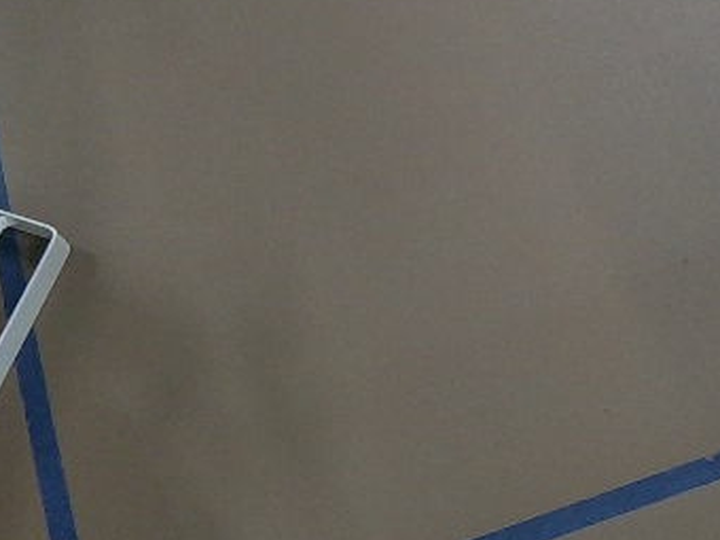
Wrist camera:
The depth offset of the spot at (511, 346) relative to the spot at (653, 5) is -0.057 metres.
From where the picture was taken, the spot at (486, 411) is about 0.370 metres away.
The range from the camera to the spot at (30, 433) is 0.388 metres.
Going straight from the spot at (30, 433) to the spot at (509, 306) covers 0.190 metres.
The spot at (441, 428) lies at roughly 0.369 metres from the camera.
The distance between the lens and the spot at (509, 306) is 0.386 metres.
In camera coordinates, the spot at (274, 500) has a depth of 0.366 metres.
